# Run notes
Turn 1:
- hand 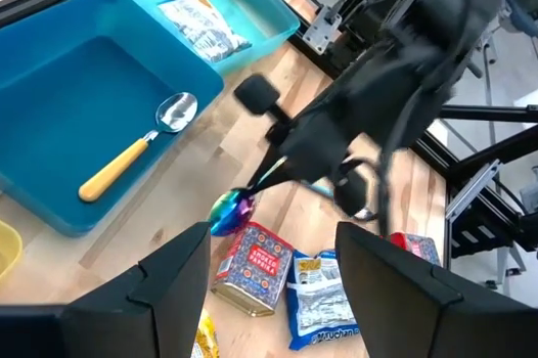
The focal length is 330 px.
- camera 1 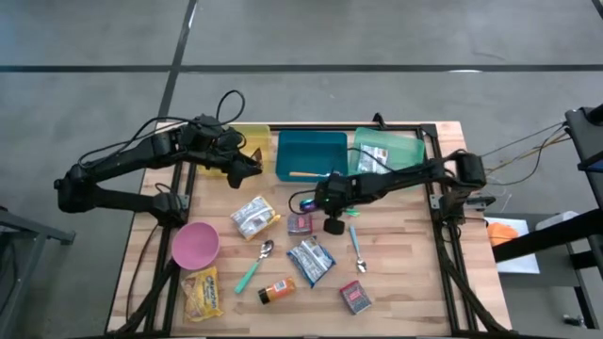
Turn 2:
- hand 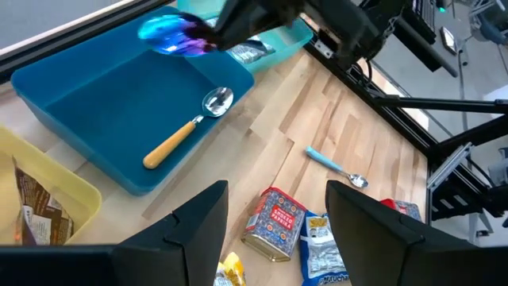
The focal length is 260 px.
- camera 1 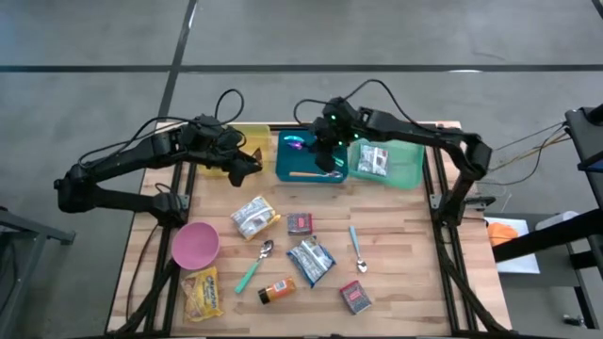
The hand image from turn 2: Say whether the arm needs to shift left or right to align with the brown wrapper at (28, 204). Left
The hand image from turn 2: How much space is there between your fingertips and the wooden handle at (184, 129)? 300 mm
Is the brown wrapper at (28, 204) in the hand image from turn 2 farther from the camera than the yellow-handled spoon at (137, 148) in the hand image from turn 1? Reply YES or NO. NO
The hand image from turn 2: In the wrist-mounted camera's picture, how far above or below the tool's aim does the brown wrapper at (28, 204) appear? Down by 56 mm
